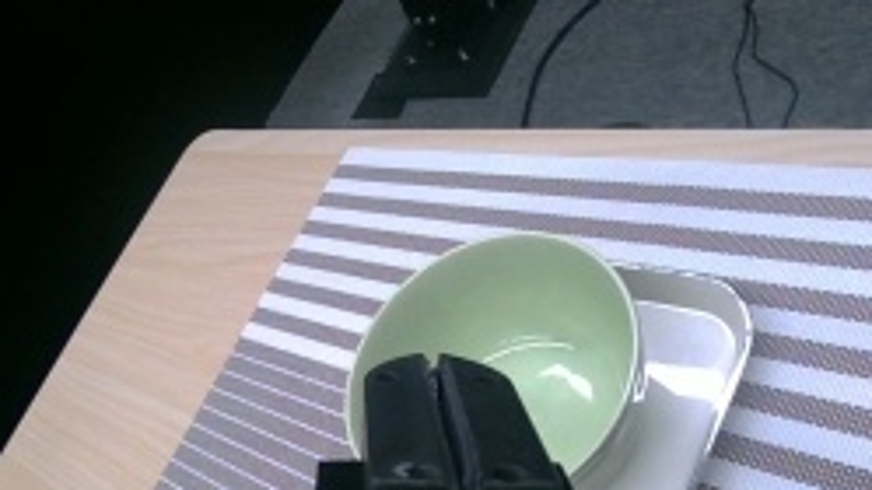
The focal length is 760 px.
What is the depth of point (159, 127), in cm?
133.4
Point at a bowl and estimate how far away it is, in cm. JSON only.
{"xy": [516, 302], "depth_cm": 32.9}
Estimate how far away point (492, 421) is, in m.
0.091
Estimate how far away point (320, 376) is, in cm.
43.1
